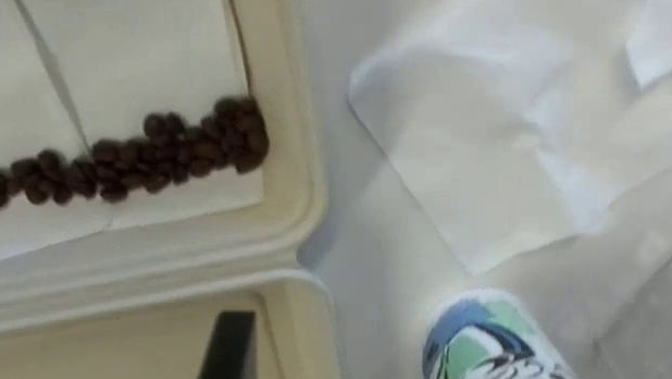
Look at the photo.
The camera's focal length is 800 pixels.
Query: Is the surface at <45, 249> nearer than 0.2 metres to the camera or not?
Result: no
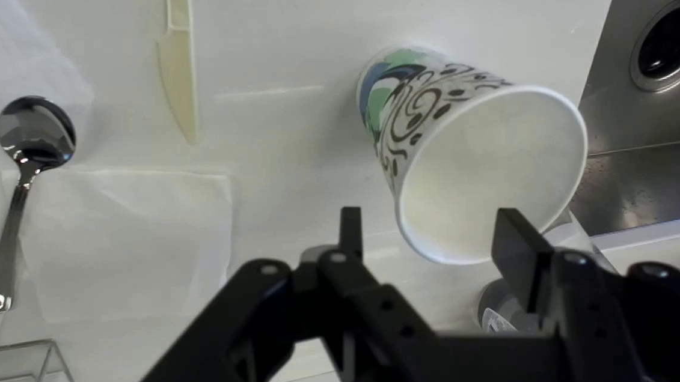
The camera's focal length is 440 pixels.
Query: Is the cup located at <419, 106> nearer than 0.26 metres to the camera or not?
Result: yes
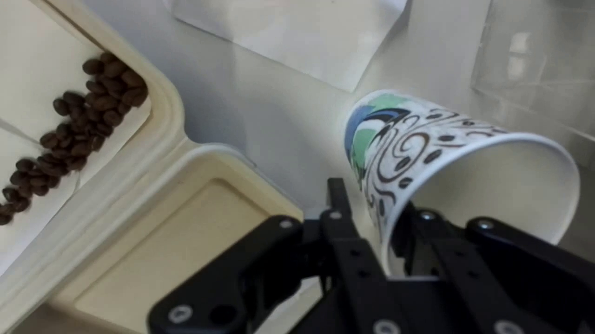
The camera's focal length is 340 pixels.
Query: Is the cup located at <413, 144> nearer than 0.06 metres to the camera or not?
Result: no
